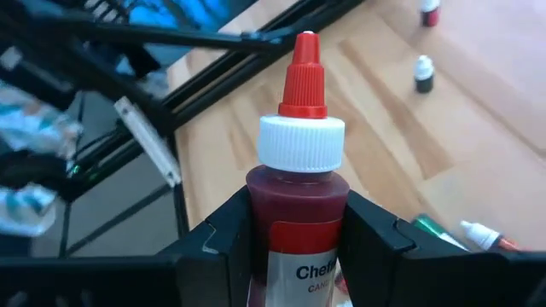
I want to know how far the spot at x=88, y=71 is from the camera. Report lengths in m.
Approximately 0.374 m.
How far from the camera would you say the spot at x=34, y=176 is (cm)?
Approximately 48.5 cm.
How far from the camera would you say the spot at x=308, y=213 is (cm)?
Approximately 8.1 cm.
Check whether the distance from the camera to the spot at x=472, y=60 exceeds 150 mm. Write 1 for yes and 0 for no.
1
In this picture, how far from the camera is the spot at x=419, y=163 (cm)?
Approximately 28.2 cm.
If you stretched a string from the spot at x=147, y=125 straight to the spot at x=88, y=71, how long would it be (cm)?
Approximately 10.6 cm.
